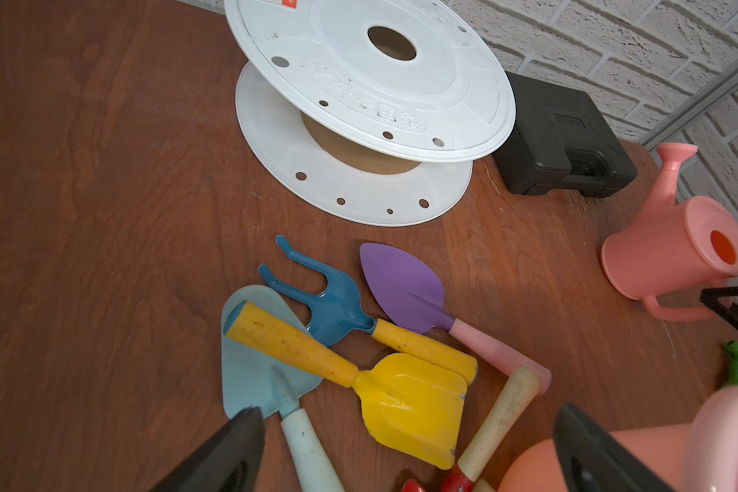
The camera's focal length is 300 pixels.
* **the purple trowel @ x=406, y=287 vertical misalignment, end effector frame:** 3 in down
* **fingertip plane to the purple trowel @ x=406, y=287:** 7 in
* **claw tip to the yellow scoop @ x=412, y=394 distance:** 7 in
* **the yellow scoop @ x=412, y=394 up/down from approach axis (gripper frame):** 5 in down
